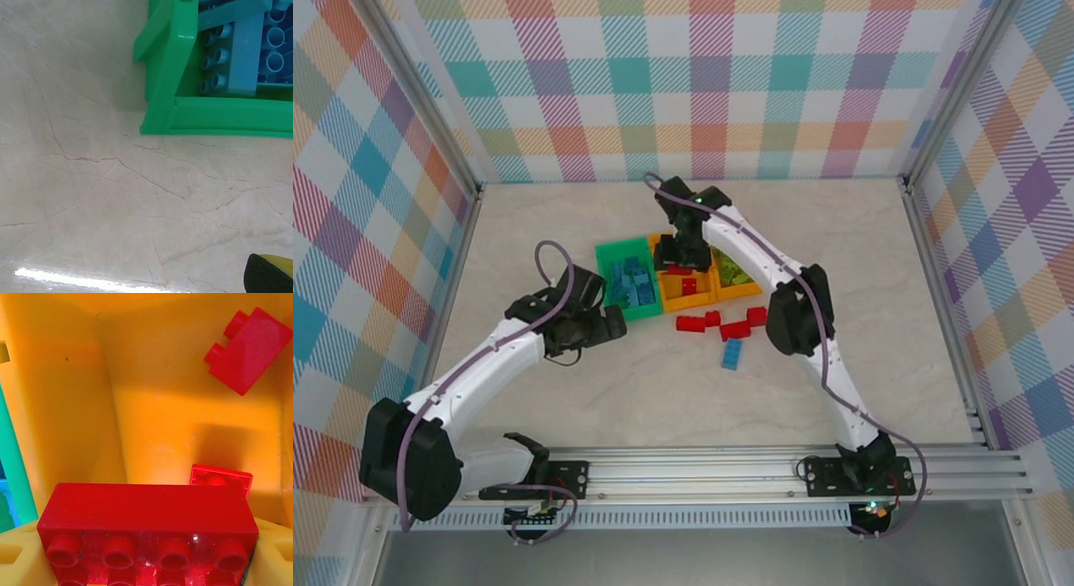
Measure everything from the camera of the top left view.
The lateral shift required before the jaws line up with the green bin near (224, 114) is 6.7 centimeters to the right.
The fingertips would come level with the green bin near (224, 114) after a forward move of 8.7 centimeters.
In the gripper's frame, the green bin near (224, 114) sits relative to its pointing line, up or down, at 3.1 centimeters up.
